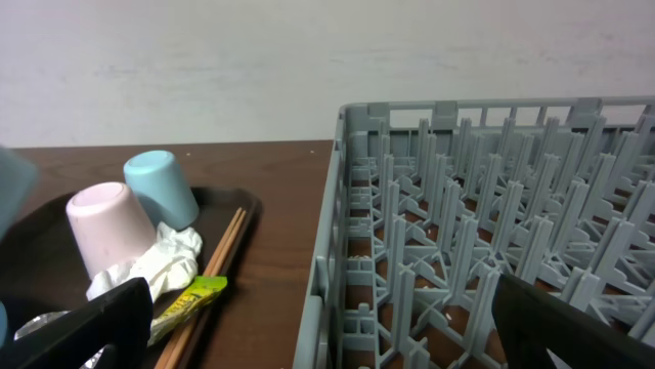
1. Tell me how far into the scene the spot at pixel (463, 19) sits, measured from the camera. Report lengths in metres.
0.504 m
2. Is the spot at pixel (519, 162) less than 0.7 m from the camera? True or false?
true
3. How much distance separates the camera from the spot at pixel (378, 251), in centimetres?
33.3 cm
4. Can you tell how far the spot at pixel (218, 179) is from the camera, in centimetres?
50.8 cm
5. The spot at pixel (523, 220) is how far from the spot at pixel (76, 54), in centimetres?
73.3 cm
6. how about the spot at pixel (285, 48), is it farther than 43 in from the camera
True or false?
false
